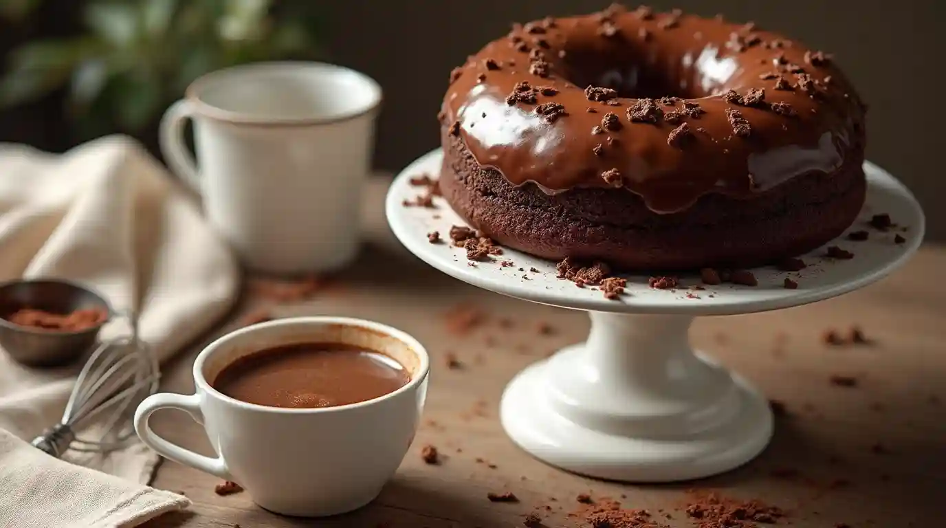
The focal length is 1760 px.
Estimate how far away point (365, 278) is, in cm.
98.3
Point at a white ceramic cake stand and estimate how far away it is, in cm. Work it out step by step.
Position in the image: (647, 346)
Endpoints: (412, 251), (916, 248)
Apparent size = √((916 - 412)² + (251 - 248)²) = 504 px
Actual size ≈ 22.6 cm
Depth = focal length × actual size / apparent size = 1760 × 22.6 / 504 = 78.9 cm
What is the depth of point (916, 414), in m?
0.833
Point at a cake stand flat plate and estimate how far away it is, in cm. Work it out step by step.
Position in the image: (639, 289)
Endpoints: (397, 236), (900, 262)
Apparent size = √((900 - 397)² + (262 - 236)²) = 504 px
Actual size ≈ 21.0 cm
Depth = focal length × actual size / apparent size = 1760 × 21.0 / 504 = 73.3 cm
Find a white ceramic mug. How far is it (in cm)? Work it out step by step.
Position in the image: (299, 436)
Endpoints: (137, 430), (418, 416)
Apparent size = √((418 - 137)² + (430 - 416)²) = 281 px
Actual size ≈ 11.5 cm
Depth = focal length × actual size / apparent size = 1760 × 11.5 / 281 = 72.0 cm
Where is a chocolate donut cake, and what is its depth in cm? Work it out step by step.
Position in the image: (654, 142)
Endpoints: (443, 130), (863, 153)
Apparent size = √((863 - 443)² + (153 - 130)²) = 421 px
Actual size ≈ 17.6 cm
Depth = focal length × actual size / apparent size = 1760 × 17.6 / 421 = 73.6 cm
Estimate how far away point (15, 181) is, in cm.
101.4
